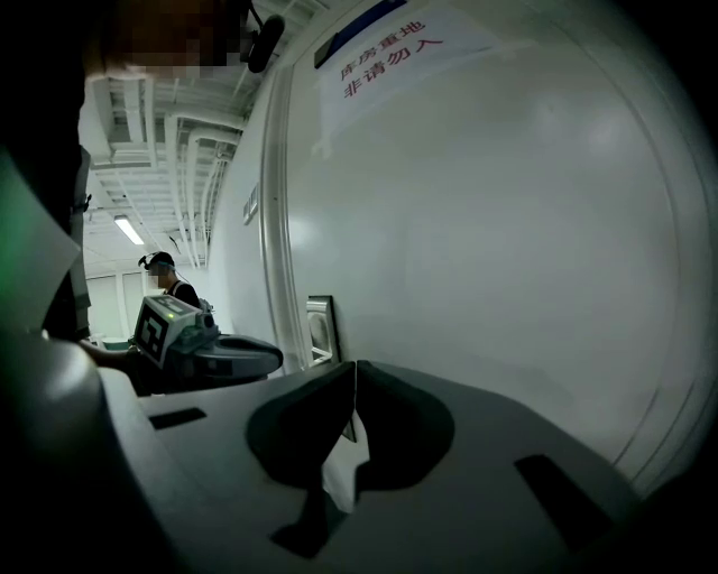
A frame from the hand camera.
nearest pick (pixel (266,290), the door handle located at (320,330)) - The door handle located at (320,330).
larger camera distance pixel (507,225) or pixel (268,247) - Pixel (268,247).
deeper object, pixel (478,153) vs pixel (215,178) - Pixel (215,178).
distance from the door handle located at (320,330) to pixel (266,290) - 21.3 centimeters.
pixel (349,320) camera distance - 26.1 centimeters.
